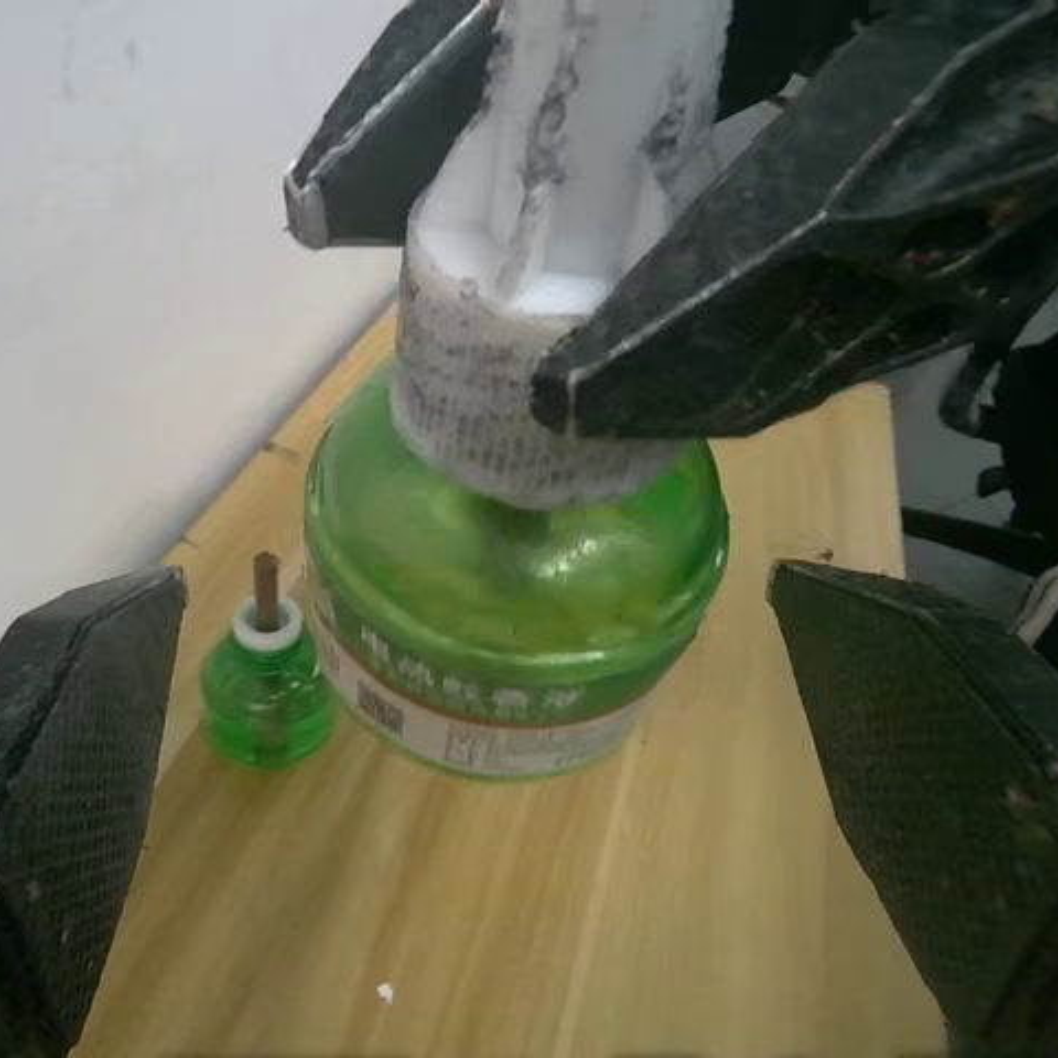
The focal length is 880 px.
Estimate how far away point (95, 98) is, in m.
0.261
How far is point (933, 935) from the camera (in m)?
0.069
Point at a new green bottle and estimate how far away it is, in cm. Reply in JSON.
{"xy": [501, 638], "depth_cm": 8.8}
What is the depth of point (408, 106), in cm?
7.4
